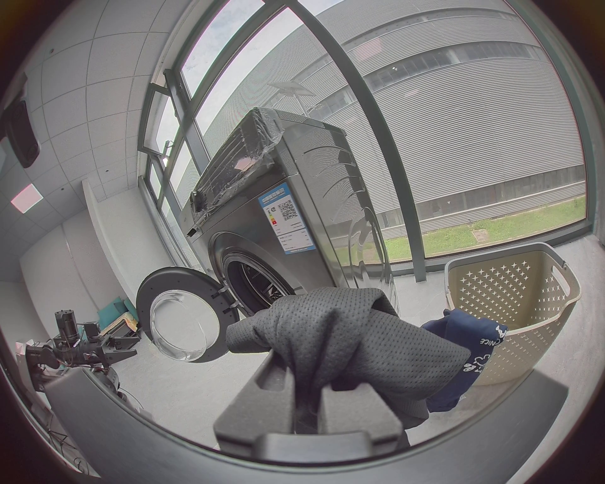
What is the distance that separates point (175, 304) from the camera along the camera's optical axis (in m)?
0.508

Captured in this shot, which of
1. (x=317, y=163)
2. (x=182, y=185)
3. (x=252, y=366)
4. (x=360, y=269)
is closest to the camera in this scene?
(x=317, y=163)

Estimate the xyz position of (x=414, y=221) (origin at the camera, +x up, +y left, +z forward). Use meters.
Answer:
(0.095, -0.543, 0.704)

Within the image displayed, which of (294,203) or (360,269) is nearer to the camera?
(294,203)

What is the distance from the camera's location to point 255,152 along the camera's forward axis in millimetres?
213

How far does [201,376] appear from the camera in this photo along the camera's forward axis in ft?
2.507

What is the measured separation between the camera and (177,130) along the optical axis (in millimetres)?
1472

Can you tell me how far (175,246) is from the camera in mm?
3210

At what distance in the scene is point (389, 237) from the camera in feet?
3.113

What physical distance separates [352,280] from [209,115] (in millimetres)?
1841

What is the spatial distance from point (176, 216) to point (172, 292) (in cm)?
257.0

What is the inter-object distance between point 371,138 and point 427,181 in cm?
37.3

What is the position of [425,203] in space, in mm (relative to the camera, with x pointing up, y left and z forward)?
(209, -676, 765)

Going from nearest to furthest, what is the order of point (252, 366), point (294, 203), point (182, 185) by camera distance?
1. point (294, 203)
2. point (252, 366)
3. point (182, 185)

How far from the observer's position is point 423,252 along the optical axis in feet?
2.435

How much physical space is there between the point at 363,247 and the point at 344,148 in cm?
29.4

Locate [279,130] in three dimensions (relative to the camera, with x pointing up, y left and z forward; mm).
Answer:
(166, 36, 215)

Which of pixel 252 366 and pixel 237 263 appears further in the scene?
pixel 252 366

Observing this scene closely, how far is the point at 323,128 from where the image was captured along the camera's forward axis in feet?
1.125

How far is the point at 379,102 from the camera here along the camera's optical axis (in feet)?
2.077

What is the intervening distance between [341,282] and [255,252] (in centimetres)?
19.7

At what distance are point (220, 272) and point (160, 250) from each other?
3.944m
